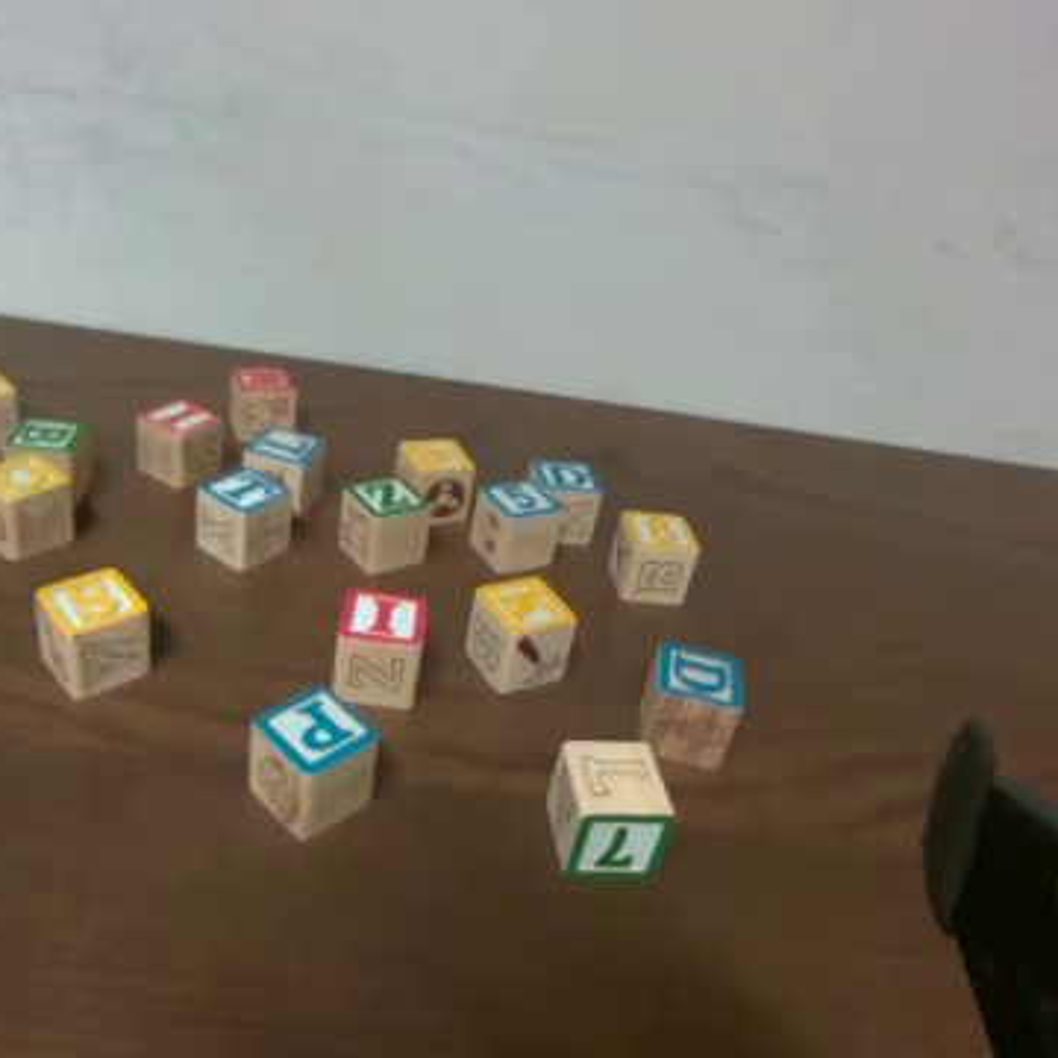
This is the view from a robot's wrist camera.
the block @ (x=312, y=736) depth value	29.3 centimetres
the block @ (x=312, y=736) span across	4.2 centimetres
